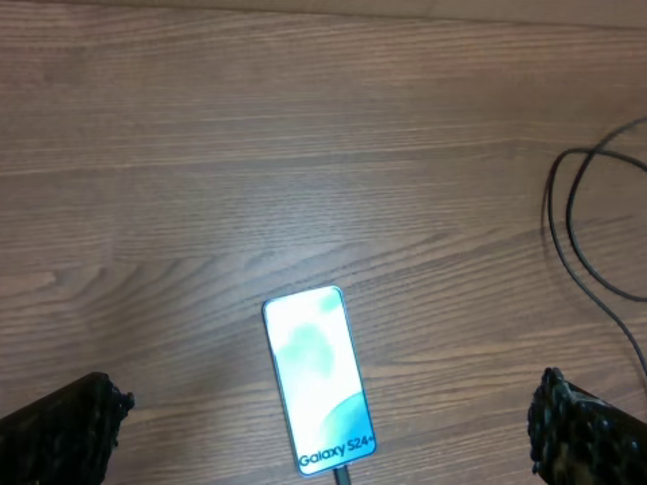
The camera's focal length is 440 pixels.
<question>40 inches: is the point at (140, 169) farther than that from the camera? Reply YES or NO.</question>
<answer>NO</answer>
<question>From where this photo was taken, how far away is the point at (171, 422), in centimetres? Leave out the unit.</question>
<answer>37.3</answer>
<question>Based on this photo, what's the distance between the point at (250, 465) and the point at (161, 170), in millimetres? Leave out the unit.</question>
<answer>277</answer>
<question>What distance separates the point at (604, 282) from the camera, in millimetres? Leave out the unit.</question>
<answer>502</answer>
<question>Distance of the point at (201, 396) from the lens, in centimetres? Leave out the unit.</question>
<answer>38.2</answer>
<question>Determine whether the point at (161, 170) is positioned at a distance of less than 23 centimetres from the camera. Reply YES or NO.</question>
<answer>NO</answer>
